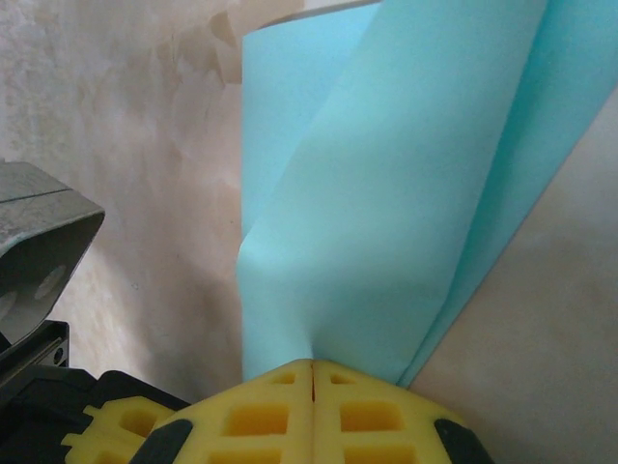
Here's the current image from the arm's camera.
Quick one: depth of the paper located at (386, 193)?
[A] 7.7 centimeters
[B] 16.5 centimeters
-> [A] 7.7 centimeters
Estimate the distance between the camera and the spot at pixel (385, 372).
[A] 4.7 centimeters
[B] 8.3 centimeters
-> [B] 8.3 centimeters
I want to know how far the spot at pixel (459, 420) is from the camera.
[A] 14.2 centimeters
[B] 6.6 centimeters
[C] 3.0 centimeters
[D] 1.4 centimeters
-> [B] 6.6 centimeters
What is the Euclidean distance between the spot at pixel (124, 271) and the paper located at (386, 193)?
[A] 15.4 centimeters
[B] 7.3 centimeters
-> [A] 15.4 centimeters
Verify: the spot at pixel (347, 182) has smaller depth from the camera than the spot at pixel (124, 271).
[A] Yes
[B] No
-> [A] Yes
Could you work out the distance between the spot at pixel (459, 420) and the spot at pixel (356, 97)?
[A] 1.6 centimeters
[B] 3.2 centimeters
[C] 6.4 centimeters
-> [C] 6.4 centimeters
